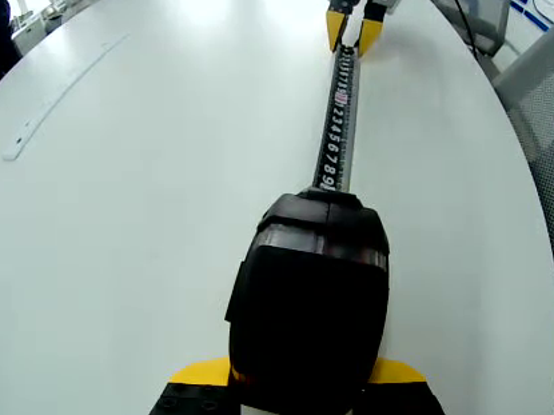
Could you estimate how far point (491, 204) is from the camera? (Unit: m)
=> Approximately 0.181 m
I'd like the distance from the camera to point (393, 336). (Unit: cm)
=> Approximately 14.1 cm
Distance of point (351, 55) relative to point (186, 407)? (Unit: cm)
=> Approximately 32.5 cm
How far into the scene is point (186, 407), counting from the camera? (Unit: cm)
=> Approximately 6.7 cm
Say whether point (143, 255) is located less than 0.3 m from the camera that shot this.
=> Yes
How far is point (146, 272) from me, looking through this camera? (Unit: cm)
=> Approximately 16.8 cm
